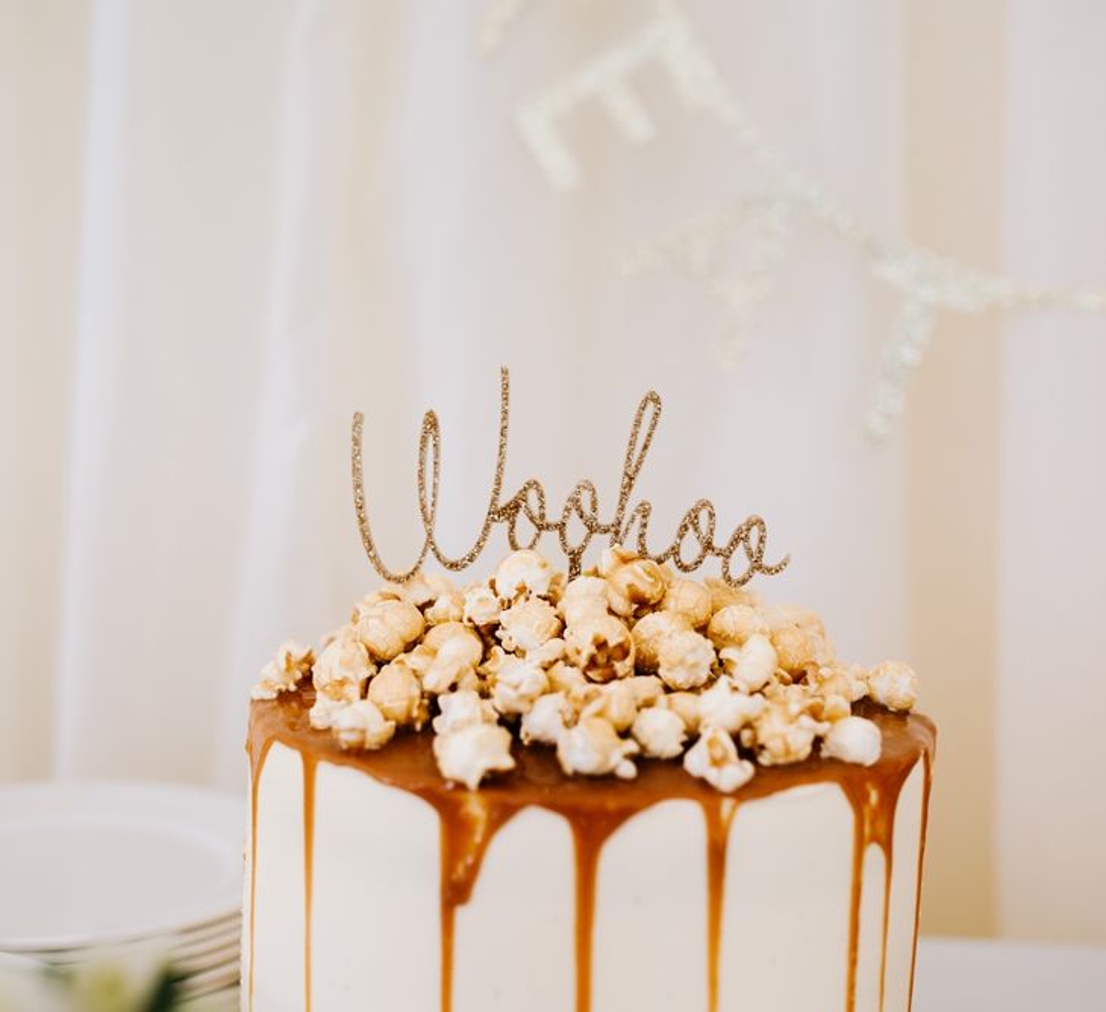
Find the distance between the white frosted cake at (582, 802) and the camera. 43.1 centimetres
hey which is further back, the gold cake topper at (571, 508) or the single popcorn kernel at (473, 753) The gold cake topper
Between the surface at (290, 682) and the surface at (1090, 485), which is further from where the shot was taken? The surface at (1090, 485)
